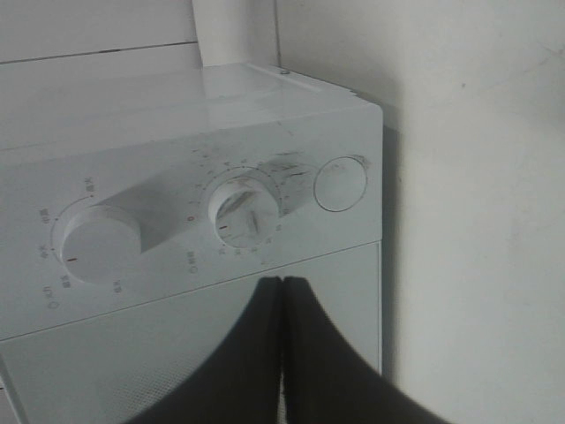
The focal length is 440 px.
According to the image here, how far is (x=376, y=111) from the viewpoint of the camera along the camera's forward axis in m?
0.261

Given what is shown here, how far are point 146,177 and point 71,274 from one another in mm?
59

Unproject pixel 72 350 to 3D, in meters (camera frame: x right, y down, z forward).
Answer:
(-0.117, 0.086, 0.250)

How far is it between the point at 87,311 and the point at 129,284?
0.026 metres

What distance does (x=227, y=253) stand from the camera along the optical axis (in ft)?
0.854

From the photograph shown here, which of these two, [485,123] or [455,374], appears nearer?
[485,123]

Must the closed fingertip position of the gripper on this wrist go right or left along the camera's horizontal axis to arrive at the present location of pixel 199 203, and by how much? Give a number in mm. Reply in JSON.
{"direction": "left", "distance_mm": 46}

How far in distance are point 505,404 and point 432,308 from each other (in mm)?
66

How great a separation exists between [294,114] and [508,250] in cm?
13.0

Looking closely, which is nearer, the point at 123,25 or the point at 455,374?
the point at 455,374

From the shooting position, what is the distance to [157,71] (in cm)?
96.0

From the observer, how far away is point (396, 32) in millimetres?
264

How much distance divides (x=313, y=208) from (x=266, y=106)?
0.070 metres

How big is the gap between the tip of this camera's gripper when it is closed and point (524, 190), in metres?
0.135

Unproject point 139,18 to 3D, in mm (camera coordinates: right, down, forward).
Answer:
(-294, -365, 916)

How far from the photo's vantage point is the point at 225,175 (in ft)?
0.796

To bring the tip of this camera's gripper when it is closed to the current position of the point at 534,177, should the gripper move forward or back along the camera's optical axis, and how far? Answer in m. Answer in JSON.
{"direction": "forward", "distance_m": 0.070}

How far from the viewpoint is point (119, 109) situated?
0.302 m

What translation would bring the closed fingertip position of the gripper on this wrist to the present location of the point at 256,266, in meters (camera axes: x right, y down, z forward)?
(-0.016, 0.011, 0.150)

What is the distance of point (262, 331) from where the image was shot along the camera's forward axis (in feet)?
0.287

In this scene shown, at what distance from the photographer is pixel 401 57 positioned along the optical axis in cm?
26.4

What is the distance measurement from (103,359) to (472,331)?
0.212 m

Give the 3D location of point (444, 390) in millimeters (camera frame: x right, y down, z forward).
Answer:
(106, 128, 293)

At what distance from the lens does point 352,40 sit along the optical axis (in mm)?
316

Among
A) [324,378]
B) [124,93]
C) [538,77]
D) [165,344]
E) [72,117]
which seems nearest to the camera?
[324,378]

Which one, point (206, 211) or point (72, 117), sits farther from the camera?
point (72, 117)

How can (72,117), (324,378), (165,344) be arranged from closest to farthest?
1. (324,378)
2. (165,344)
3. (72,117)
